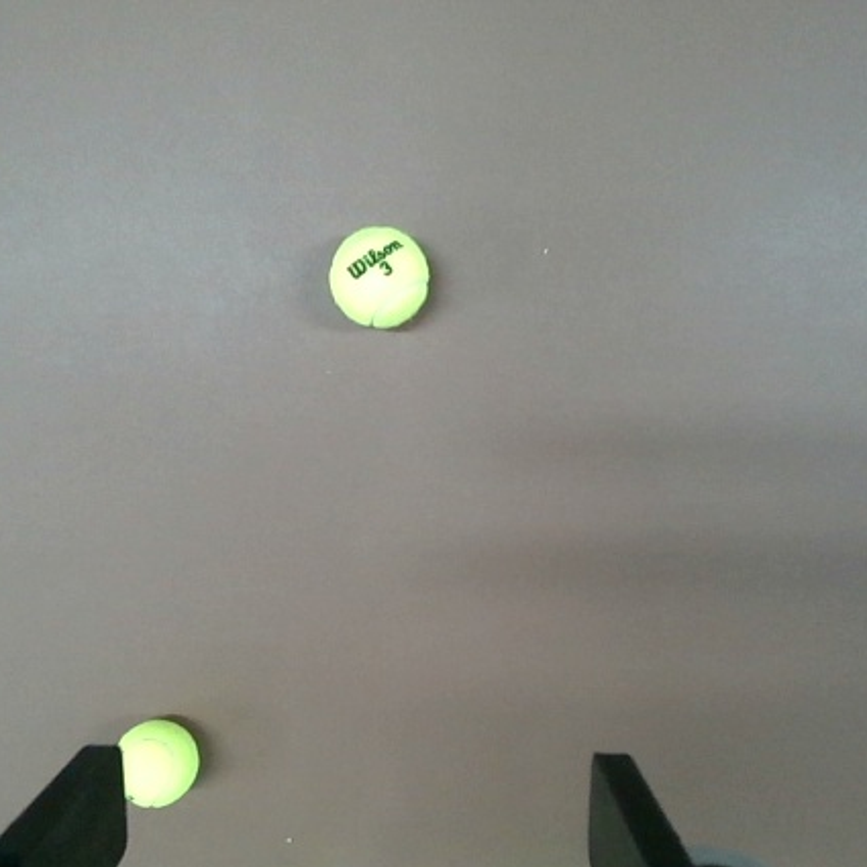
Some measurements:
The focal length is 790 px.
Find the true width of the tennis ball at (376,270).
around 6.6 cm
